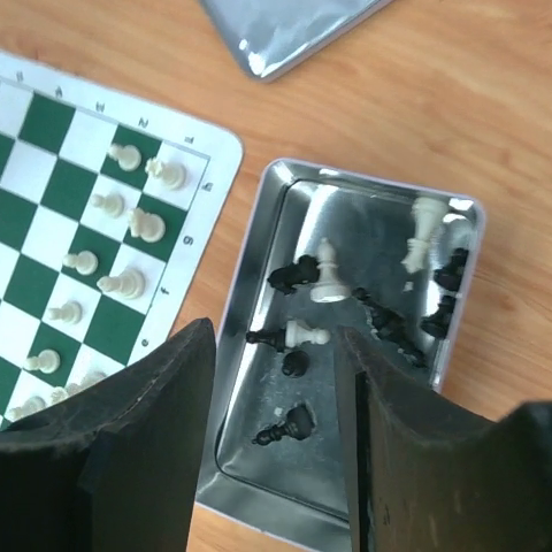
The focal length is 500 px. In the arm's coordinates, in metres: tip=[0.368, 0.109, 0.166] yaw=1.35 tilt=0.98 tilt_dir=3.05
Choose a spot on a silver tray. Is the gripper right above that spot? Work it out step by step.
Silver tray: pixel (274, 31)
Where the gripper would land: (335, 326)
Gap right in the picture ≈ -0.035 m
Gap up in the picture ≈ 0.189 m
Picture right, in the arm's axes = (cos(yaw), sin(yaw)) = (cos(1.35), sin(1.35)) = (0.219, 0.976)
Picture up, in the arm's axes = (-sin(yaw), cos(yaw)) = (-0.976, 0.219)
Move = gap right · picture right + gap up · picture up = -0.035 · (0.219, 0.976) + 0.189 · (-0.976, 0.219) = (-0.192, 0.007) m
Target = tip + move = (0.368, 0.109) + (-0.192, 0.007) = (0.176, 0.116) m
Distance to move = √((-0.192)² + 0.007²) = 0.192 m
Lined up (within 0.02 m)? 0.192 ≥ 0.02, so no
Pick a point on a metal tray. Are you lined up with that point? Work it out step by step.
Metal tray: pixel (270, 485)
Where the gripper would land: (335, 326)
Gap right in the picture ≈ -0.040 m
Gap up in the picture ≈ -0.096 m
Picture right, in the arm's axes = (cos(yaw), sin(yaw)) = (cos(1.35), sin(1.35)) = (0.219, 0.976)
Picture up, in the arm's axes = (-sin(yaw), cos(yaw)) = (-0.976, 0.219)
Move = gap right · picture right + gap up · picture up = -0.040 · (0.219, 0.976) + (-0.096) · (-0.976, 0.219) = (0.085, -0.060) m
Target = tip + move = (0.368, 0.109) + (0.085, -0.060) = (0.453, 0.049) m
Distance to move = √(0.085² + (-0.060)²) = 0.104 m
Lined up (within 0.02 m)? 0.104 ≥ 0.02, so no
